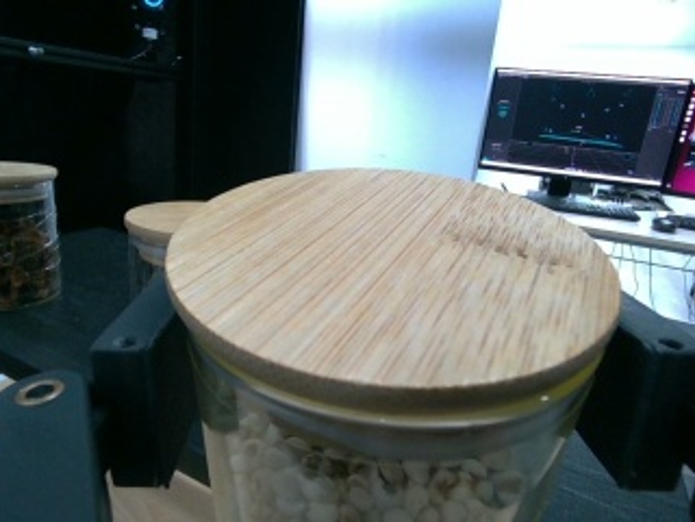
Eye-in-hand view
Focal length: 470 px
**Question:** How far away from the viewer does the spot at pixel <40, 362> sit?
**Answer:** ~0.8ft

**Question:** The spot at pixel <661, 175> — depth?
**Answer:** ~5.3ft

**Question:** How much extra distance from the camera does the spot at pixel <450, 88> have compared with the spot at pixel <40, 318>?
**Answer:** ~4.6ft

